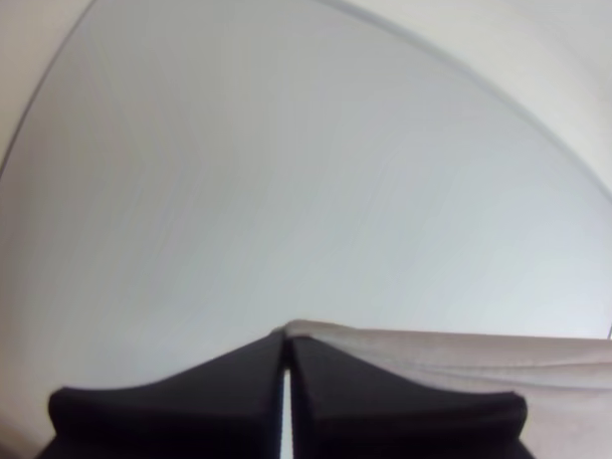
| deeper of the spot at pixel (85,92) and the spot at pixel (380,30) | spot at pixel (380,30) |
| measured depth of the spot at pixel (27,290) (inches) | 21 |
| camera-to-spot at pixel (87,189) distance (inches) | 22 |
| the spot at pixel (168,235) distance from viewpoint (inches) | 24 |
| direct distance the spot at pixel (85,92)–the spot at pixel (238,324) (inches) | 22 |
